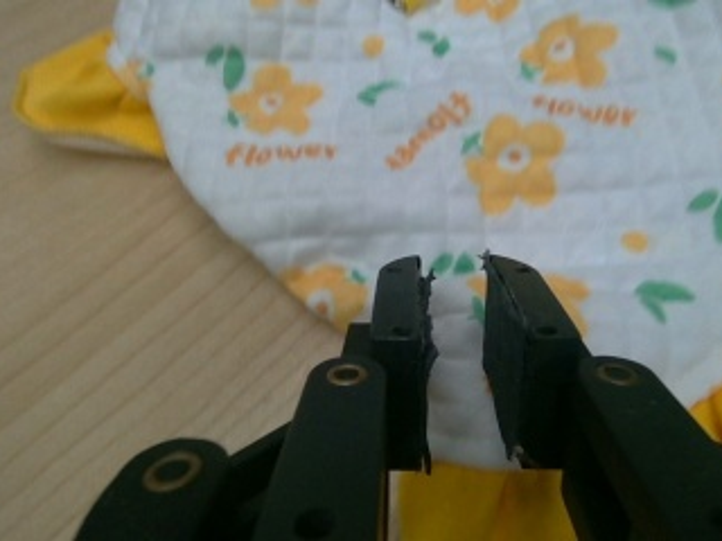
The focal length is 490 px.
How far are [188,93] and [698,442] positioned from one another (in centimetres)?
15.8

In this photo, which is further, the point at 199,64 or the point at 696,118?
the point at 199,64

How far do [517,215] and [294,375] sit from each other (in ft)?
0.243

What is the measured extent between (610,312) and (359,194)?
0.234ft

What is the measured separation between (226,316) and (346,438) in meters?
0.089

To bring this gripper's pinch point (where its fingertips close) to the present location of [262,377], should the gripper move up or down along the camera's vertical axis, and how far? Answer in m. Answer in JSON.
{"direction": "down", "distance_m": 0.021}

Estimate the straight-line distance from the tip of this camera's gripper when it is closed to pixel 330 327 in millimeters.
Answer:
37

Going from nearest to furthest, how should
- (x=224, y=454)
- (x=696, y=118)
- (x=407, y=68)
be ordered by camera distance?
(x=224, y=454) < (x=696, y=118) < (x=407, y=68)

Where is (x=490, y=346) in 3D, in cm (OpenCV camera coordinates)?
(2.5, 1.4, 9.2)

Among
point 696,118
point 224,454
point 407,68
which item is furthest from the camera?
point 407,68

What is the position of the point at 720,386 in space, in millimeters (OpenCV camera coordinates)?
(71, 23, 90)

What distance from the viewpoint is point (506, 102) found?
0.144 m

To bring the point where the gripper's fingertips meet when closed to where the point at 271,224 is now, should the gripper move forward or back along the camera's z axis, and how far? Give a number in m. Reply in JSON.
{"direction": "forward", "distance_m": 0.024}

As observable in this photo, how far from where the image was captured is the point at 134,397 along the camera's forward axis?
135 millimetres

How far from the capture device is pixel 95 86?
165mm

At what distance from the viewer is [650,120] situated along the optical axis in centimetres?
13.3

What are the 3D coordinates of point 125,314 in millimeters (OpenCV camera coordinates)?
(-67, 13, 147)

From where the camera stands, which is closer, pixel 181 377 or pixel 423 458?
pixel 423 458

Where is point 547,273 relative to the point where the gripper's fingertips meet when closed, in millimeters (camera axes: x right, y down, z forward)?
(26, -7, 5)

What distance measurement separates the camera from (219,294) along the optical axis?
0.145 m

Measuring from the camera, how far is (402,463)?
0.079 metres

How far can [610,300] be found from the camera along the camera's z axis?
0.315ft

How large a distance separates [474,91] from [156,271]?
11.0cm

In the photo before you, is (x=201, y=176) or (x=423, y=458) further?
(x=201, y=176)

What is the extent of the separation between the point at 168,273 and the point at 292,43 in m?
0.082

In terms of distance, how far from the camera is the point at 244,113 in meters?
0.152

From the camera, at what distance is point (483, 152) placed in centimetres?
13.8
